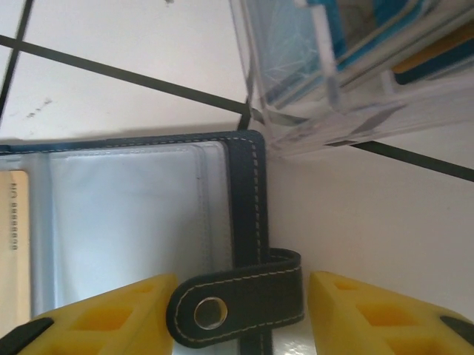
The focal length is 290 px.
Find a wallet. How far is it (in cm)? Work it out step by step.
Position in the image: (127, 210)
Edge pixels: (30, 255), (268, 241)
Size in pixels = √((268 - 30)² + (255 - 241)²) = 238 px
Physical size ≈ 8.8 cm
Distance = focal length × physical size / size in pixels = 290 × 8.8 / 238 = 10.7 cm
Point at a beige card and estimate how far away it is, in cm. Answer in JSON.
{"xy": [15, 307], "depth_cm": 10.8}
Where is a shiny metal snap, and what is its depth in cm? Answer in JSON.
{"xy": [211, 310], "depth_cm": 8.5}
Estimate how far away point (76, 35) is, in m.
0.12
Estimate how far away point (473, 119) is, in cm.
9.8
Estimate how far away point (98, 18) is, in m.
0.12
